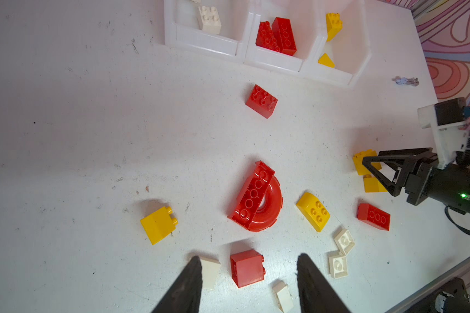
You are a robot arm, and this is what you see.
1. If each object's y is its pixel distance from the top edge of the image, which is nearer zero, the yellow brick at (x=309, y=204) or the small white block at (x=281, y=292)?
the yellow brick
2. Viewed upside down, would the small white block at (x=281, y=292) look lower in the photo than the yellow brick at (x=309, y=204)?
no
